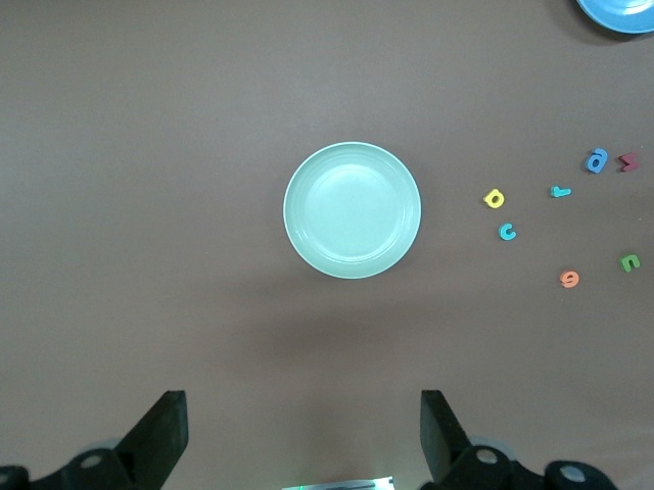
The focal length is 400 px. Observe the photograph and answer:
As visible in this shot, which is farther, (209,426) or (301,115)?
(209,426)

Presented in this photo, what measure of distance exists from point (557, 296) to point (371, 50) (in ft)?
1.53

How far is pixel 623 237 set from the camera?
0.60 m

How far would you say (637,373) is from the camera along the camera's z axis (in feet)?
2.10

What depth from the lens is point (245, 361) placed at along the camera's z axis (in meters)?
0.64

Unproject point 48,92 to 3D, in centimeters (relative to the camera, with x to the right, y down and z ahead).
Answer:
(-40.2, -22.5, 56.1)

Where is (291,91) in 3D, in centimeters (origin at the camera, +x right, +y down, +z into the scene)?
(-5.5, -22.5, 56.1)

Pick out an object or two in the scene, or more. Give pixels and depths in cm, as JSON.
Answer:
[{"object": "green plate", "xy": [353, 209], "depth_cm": 58.7}]

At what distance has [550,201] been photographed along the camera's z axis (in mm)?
591

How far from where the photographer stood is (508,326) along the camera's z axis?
2.053 ft

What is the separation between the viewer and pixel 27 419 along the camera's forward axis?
65.4 cm

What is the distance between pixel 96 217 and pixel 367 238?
1.343 feet

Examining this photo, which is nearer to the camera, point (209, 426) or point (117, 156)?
point (117, 156)

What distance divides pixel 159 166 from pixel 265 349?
1.056 feet

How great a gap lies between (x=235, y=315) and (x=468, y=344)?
1.224ft

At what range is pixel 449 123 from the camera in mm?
569

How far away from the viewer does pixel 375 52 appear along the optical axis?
0.55 metres

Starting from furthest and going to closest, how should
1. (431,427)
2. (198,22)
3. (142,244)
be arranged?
(142,244), (198,22), (431,427)
